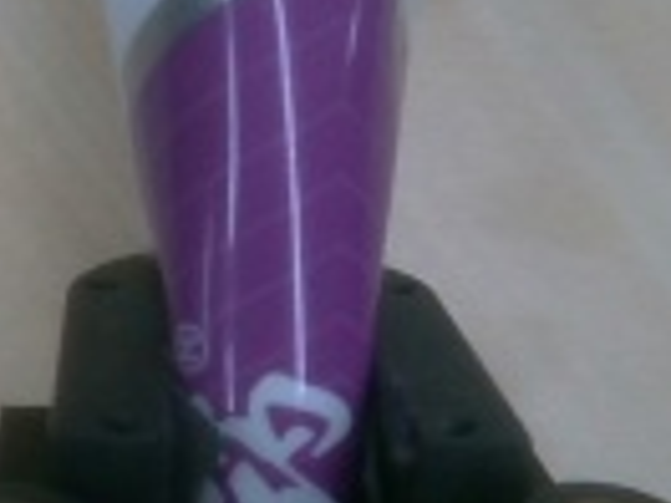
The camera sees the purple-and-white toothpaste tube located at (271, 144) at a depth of 7.9 cm.
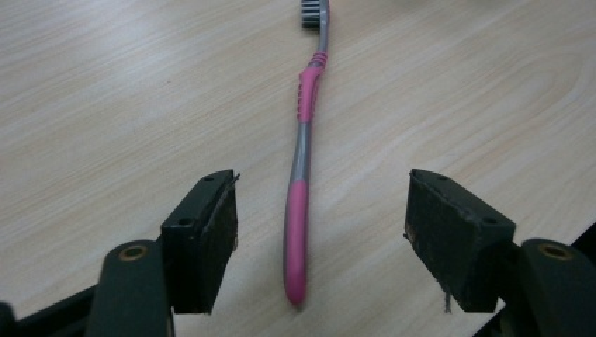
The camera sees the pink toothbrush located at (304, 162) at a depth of 13.9 cm.
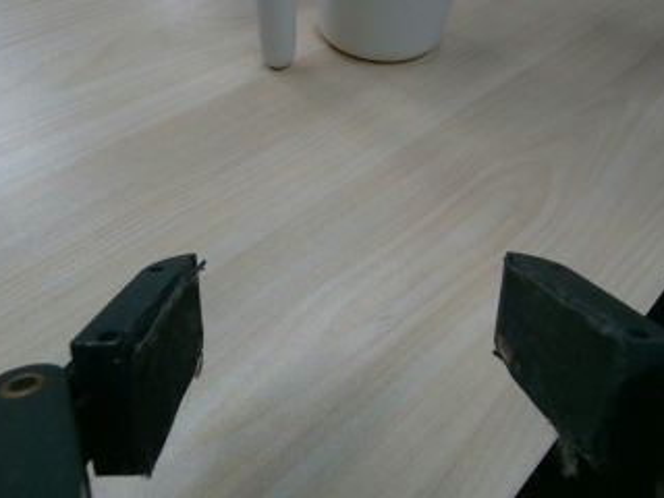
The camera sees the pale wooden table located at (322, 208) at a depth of 17.5 cm.
